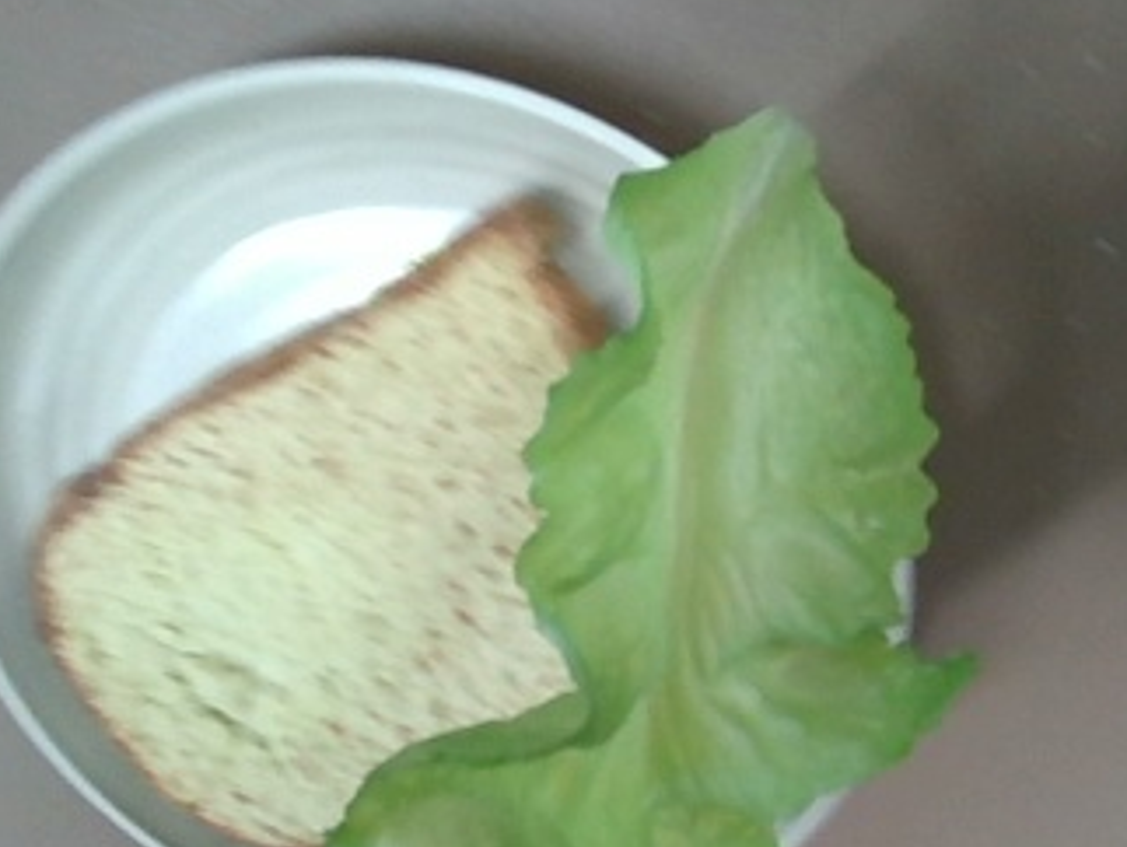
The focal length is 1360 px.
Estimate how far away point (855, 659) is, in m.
0.149
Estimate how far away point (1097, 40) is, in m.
0.235
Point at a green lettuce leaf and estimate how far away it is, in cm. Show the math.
Position in the image: (736, 495)
Edges: (540, 520), (947, 698)
Apparent span = √((947 - 540)² + (698 - 520)²) = 444 px
Physical span ≈ 4.9 cm
Depth = focal length · physical span / apparent span = 1360 · 4.9 / 444 = 15.0 cm
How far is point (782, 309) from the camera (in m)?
0.147
